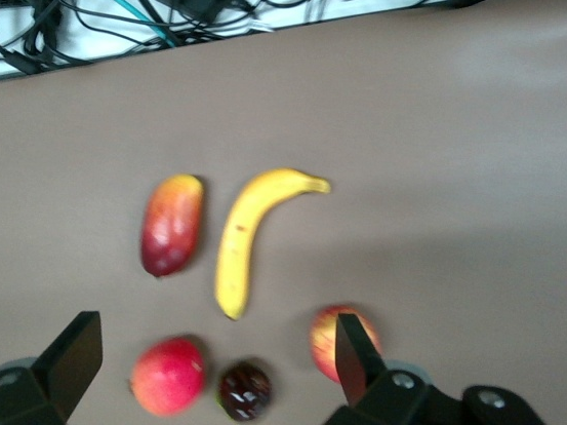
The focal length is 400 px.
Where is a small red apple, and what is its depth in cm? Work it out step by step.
Location: (168, 379)
Edges: (136, 399), (201, 356)
Size in pixels = √((201 - 136)² + (399 - 356)²) = 78 px
Physical size ≈ 8.1 cm
Depth = focal length × physical size / size in pixels = 400 × 8.1 / 78 = 41.5 cm
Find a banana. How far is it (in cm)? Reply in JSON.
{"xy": [275, 186], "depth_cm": 45.2}
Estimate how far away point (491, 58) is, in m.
0.458
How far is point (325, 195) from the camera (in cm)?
47.2
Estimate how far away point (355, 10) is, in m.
0.486
